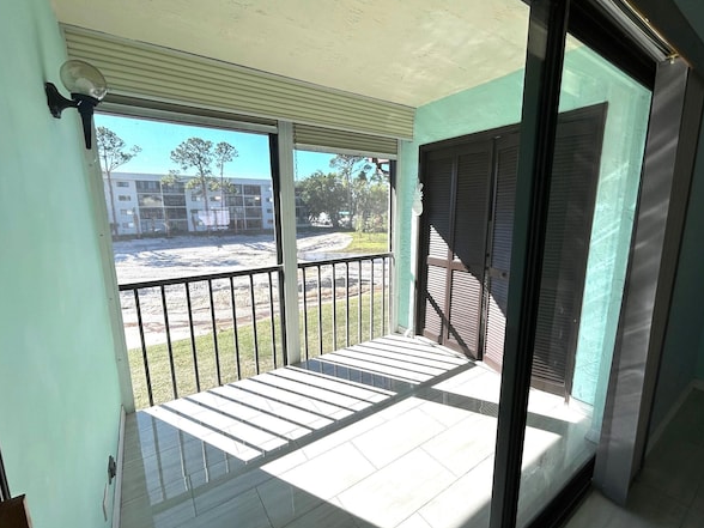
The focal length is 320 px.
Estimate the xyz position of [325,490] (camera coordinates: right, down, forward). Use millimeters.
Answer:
(-140, 1183, 1635)

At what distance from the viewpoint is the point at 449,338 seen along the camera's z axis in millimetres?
3142

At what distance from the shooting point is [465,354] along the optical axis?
3001mm

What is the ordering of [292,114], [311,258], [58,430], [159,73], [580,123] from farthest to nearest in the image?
1. [311,258]
2. [292,114]
3. [159,73]
4. [580,123]
5. [58,430]

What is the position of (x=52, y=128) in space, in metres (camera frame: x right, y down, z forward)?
(-1.21, -0.55, 1.29)

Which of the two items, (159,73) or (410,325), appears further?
(410,325)

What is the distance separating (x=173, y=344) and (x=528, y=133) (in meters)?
2.72

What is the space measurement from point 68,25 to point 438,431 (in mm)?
3178

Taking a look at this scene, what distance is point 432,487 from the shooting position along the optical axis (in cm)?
164

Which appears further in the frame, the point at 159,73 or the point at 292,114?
the point at 292,114

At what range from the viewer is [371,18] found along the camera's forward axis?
1.69 meters

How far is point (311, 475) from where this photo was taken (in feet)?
5.66

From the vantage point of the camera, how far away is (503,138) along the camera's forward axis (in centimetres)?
250

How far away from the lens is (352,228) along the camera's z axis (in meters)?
3.24

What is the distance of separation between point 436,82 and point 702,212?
189 centimetres

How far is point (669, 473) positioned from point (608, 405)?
24.6 inches

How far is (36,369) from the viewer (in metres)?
0.84

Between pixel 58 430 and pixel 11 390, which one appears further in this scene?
pixel 58 430

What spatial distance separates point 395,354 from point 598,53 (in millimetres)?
2636

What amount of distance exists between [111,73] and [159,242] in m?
1.04

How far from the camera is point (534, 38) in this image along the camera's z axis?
82cm

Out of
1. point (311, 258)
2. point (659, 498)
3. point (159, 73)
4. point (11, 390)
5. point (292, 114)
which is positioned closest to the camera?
point (11, 390)

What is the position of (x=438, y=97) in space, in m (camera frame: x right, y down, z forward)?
(0.78, -1.49, 2.86)
